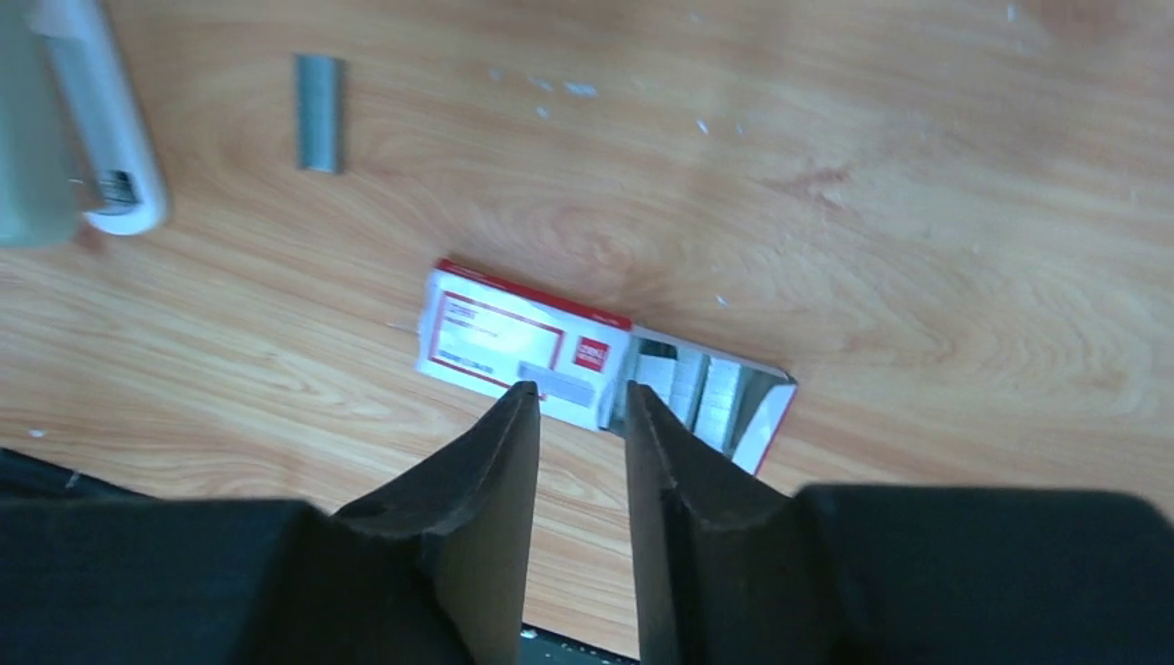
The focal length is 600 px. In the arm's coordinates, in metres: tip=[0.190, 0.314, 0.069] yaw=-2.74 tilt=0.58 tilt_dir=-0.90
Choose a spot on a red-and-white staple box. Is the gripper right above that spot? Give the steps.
Red-and-white staple box: at (526, 344)
Spot straight below the gripper: (588, 340)
Gap right in the picture ≈ -0.020 m
Gap up in the picture ≈ -0.002 m
Picture right, in the arm's axes = (cos(yaw), sin(yaw)) = (cos(-2.74), sin(-2.74)) = (-0.920, -0.391)
Picture up, in the arm's axes = (-sin(yaw), cos(yaw)) = (0.391, -0.920)
Move = gap right × picture right + gap up × picture up = -0.020 × (-0.920, -0.391) + (-0.002) × (0.391, -0.920) = (0.018, 0.010) m
New position = tip + move = (0.190, 0.314) + (0.018, 0.010) = (0.208, 0.324) m
Distance to move = √(0.018² + 0.010²) = 0.021 m
Lined up (within 0.02 m)? 0.021 ≥ 0.02, so no
